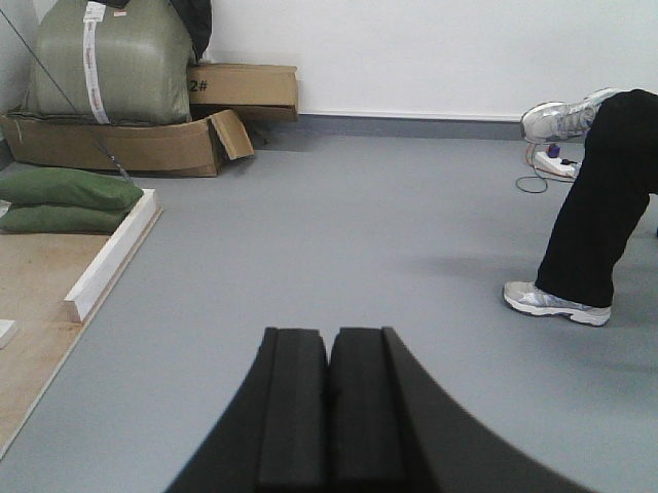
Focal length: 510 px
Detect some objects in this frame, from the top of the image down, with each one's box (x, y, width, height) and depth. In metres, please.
1. large green bag: [21, 0, 173, 124], 2.028 m
2. brown cardboard box: [188, 64, 110, 57], 2.315 m
3. white sneaker: [521, 88, 100, 56], 1.339 m
4. brown cardboard box: [0, 110, 254, 67], 2.164 m
5. green pillow: [0, 167, 143, 44], 1.743 m
6. green pillow: [0, 204, 129, 29], 1.776 m
7. white sneaker: [503, 281, 108, 46], 1.497 m

